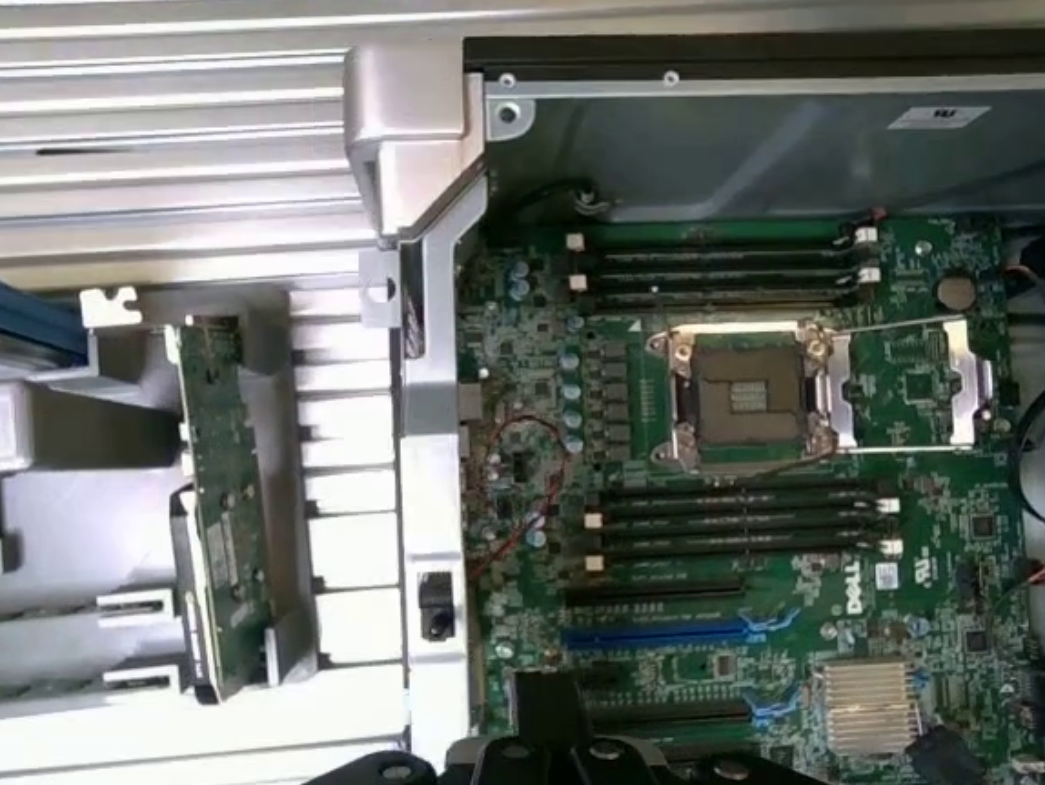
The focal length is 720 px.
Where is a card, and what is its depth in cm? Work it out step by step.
Pixel: (221, 510)
Edges: (195, 319), (236, 690)
Apparent size = sqrt((236 - 195)^2 + (690 - 319)^2) = 373 px
Real size ≈ 15.8 cm
Depth = focal length * real size / apparent size = 720 * 15.8 / 373 = 30.5 cm
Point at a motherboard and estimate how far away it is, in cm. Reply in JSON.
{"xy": [927, 403], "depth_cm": 37.0}
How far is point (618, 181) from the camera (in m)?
0.322
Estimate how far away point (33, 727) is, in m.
0.363
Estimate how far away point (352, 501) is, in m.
0.376
